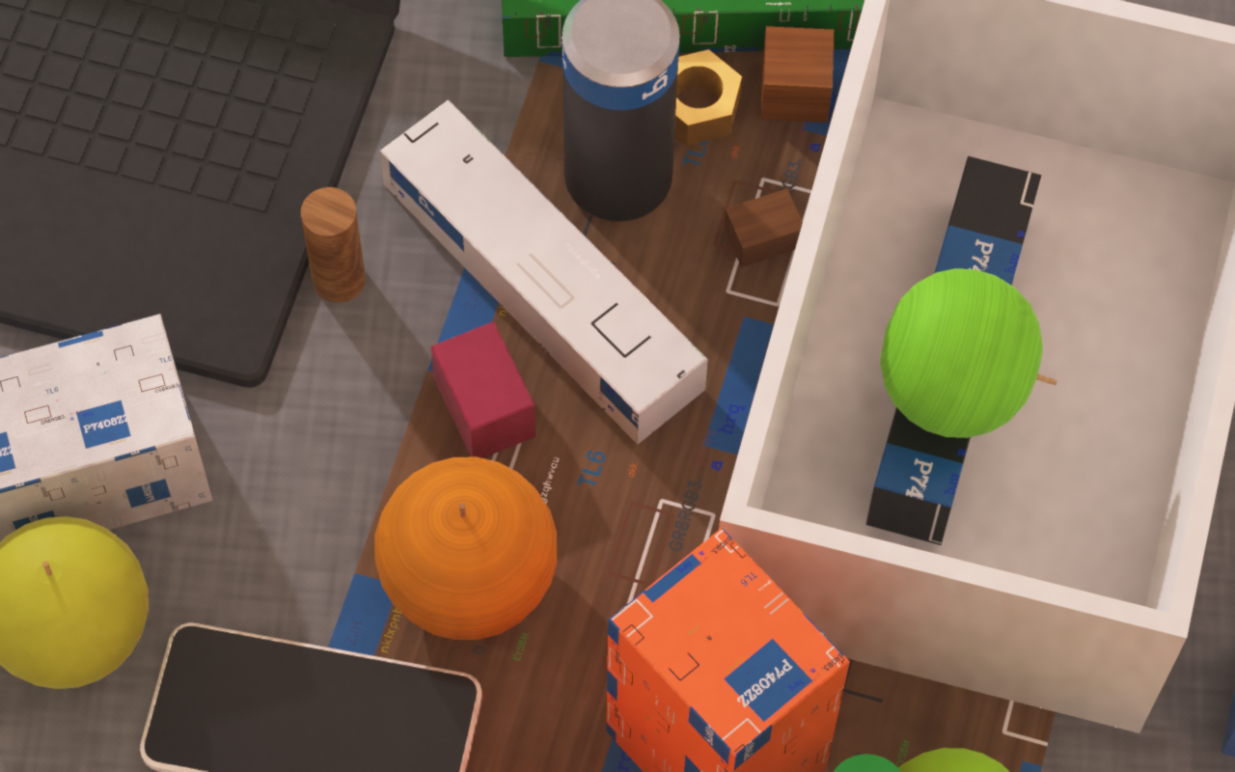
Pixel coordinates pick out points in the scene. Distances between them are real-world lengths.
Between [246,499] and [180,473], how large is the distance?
0.05 meters

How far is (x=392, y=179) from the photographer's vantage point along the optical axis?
1472mm

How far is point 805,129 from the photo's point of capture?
1505 mm

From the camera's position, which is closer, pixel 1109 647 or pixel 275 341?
pixel 1109 647

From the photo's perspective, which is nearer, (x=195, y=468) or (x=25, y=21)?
(x=195, y=468)

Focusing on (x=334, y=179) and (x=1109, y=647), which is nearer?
(x=1109, y=647)

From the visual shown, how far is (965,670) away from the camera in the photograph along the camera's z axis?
1359mm

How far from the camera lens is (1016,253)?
142.0 centimetres

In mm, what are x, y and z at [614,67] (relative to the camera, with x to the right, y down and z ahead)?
(-2, -143, 1363)

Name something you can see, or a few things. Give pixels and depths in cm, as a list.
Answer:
- cylinder [333, 244]: 140.9 cm
- nut [715, 81]: 150.3 cm

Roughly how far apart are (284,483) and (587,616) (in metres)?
0.16

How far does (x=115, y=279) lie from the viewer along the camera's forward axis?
4.765ft

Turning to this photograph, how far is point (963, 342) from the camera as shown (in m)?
1.32

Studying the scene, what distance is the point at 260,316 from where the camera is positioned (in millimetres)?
1444

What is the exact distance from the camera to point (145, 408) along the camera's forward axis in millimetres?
1356

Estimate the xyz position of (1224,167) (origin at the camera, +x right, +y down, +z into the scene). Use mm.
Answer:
(296, -106, 1481)

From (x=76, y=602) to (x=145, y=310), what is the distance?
0.590 feet

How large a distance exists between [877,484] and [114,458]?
34.1 cm
